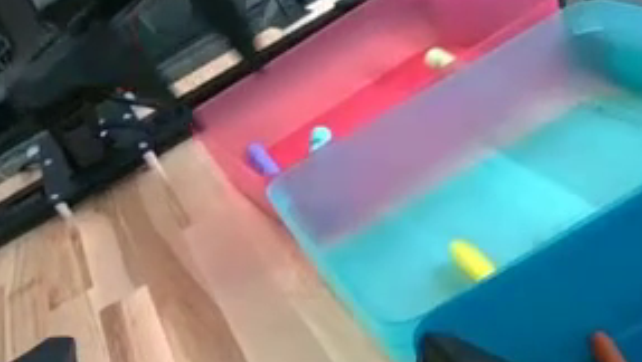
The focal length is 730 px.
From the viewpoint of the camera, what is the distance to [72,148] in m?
0.73

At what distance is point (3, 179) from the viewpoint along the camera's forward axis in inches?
34.40

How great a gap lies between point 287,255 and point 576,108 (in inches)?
8.72

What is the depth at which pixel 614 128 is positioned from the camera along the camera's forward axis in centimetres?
50.8

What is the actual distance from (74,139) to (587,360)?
545mm

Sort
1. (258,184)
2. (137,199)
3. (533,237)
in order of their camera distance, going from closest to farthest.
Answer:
(533,237) → (258,184) → (137,199)

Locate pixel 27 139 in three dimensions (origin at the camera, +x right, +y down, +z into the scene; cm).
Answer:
(-41.6, -6.1, 98.9)

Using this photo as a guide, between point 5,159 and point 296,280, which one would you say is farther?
point 5,159

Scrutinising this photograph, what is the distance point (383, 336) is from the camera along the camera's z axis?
35.9cm

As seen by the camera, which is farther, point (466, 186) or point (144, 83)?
point (466, 186)

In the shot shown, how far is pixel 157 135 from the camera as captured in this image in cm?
77.0

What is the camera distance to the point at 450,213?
1.631 ft

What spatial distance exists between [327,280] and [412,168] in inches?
4.20

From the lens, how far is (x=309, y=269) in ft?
1.66

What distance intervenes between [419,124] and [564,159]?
0.305 ft

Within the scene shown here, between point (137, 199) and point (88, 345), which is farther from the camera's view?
point (137, 199)

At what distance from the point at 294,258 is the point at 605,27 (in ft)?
0.83

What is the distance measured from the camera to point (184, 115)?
2.607 ft

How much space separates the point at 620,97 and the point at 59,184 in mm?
523

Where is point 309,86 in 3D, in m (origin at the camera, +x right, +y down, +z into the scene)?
(-0.013, -0.086, 0.685)

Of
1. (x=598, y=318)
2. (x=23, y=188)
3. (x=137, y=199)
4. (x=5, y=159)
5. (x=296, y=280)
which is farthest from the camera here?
(x=5, y=159)

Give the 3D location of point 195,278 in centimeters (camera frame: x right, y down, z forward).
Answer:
(-9.6, 7.4, 54.6)

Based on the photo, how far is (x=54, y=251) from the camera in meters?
0.68
